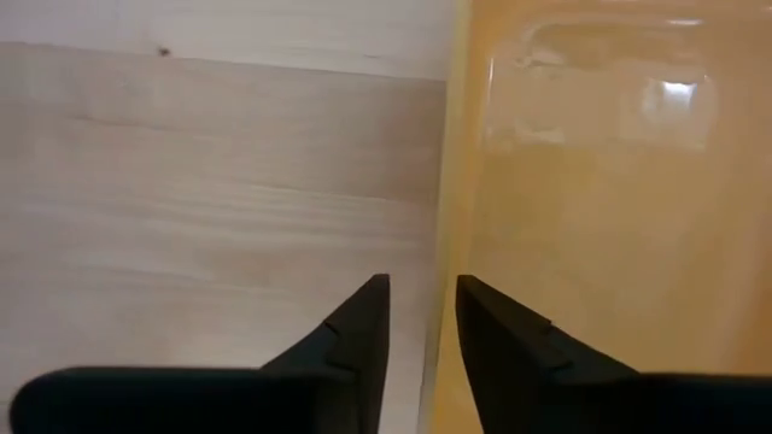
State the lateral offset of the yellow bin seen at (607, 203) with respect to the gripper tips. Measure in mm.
I need to move sideways to line up with the yellow bin seen at (607, 203), and the move is 72 millimetres to the right.
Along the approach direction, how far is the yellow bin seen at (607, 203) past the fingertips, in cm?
For the fingertips to be even with the yellow bin seen at (607, 203), the arm must advance 4.4 centimetres.
